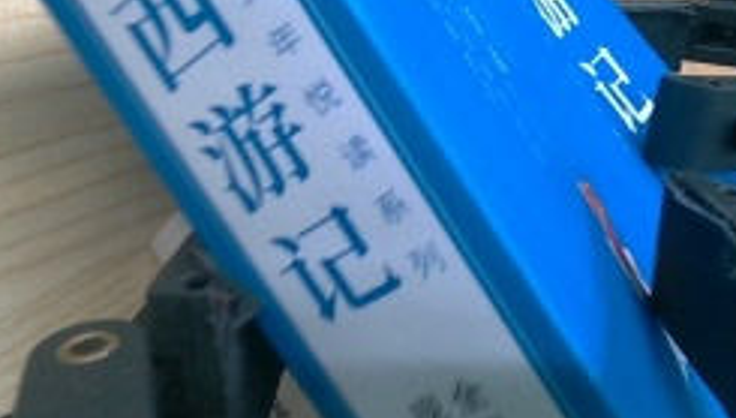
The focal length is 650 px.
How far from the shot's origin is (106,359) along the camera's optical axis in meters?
0.07

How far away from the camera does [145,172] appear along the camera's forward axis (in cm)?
13.4

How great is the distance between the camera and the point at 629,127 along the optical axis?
0.516ft

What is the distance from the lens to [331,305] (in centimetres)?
7.3

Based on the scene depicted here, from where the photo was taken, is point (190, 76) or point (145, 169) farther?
point (145, 169)

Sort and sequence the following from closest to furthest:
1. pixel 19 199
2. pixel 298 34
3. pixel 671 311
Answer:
pixel 298 34 → pixel 671 311 → pixel 19 199

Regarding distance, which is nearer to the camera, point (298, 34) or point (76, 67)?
point (298, 34)

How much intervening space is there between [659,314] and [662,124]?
74 millimetres

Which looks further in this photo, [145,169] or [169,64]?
[145,169]

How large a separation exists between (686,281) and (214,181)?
0.204 feet

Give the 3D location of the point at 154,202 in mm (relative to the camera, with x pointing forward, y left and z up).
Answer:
(132, 42, 1)

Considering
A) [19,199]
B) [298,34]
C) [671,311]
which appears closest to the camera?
[298,34]

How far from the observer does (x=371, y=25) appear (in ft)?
0.22

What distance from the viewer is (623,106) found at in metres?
0.16

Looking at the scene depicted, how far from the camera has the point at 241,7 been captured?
0.07 metres

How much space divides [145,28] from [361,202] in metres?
0.03

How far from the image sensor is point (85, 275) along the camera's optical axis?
0.12 m

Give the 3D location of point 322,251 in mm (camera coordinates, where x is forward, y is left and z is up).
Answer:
(72, 5, -5)

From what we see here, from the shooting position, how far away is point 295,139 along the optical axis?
0.230ft

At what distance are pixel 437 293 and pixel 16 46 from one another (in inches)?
4.18

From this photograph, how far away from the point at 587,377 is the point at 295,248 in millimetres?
34

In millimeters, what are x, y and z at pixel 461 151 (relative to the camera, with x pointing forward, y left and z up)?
(69, -10, 6)
